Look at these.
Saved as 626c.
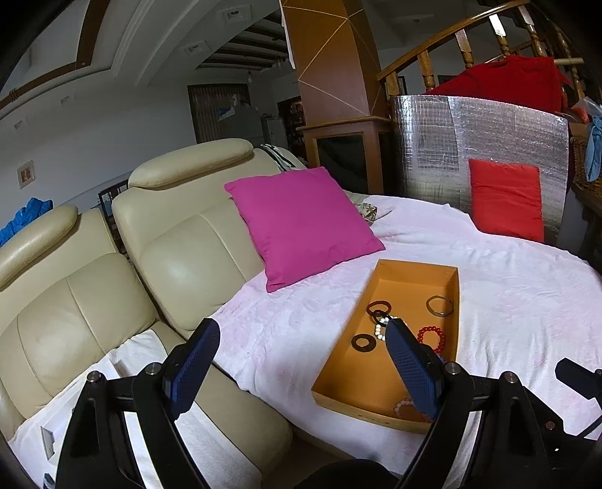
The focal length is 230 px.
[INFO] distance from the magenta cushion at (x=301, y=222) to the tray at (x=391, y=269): 28.4 centimetres
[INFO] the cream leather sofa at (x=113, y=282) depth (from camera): 55.7 centimetres
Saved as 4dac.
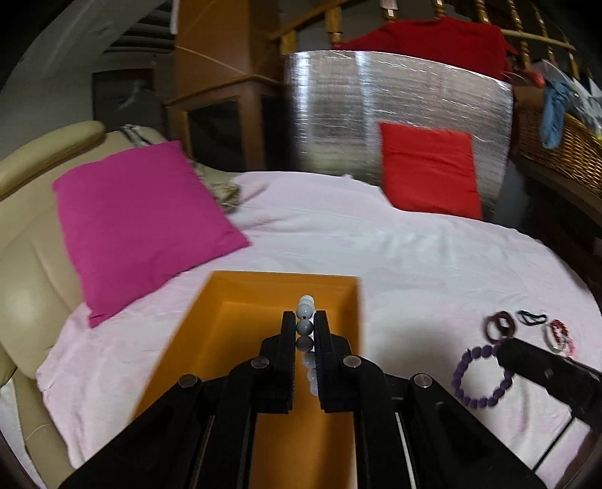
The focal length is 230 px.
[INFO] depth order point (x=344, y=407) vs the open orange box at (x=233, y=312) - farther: The open orange box at (x=233, y=312)
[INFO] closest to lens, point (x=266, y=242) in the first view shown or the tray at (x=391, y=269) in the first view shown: The tray at (x=391, y=269) in the first view shown
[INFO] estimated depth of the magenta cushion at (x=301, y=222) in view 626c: 66.1 centimetres
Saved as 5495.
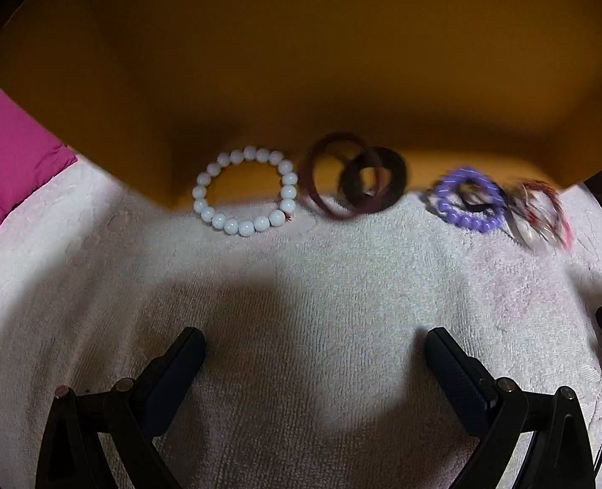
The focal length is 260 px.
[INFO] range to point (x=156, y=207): 17.3 centimetres
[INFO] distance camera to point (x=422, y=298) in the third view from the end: 47.4 centimetres
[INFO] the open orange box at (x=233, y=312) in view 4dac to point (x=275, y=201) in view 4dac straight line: 35.6 centimetres
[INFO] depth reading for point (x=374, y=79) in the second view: 70.3 centimetres
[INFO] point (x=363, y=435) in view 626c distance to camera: 27.7 centimetres
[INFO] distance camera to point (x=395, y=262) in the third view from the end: 53.0 centimetres
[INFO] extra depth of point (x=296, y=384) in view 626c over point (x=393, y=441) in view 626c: 13.7 centimetres
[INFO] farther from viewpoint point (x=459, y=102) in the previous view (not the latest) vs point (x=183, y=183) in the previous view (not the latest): Point (x=459, y=102) in the previous view (not the latest)
